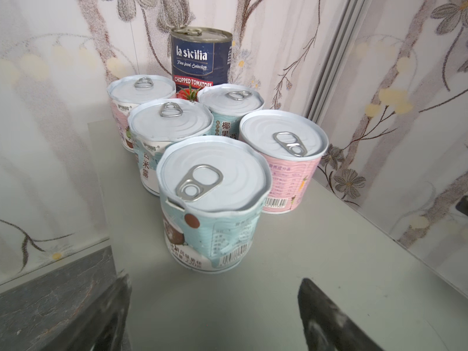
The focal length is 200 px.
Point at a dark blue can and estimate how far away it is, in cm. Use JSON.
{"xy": [200, 44], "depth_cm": 21.2}
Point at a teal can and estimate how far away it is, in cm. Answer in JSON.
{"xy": [214, 176], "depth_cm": 12.5}
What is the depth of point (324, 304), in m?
0.075
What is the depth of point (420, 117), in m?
0.506
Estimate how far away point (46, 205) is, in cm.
42.6
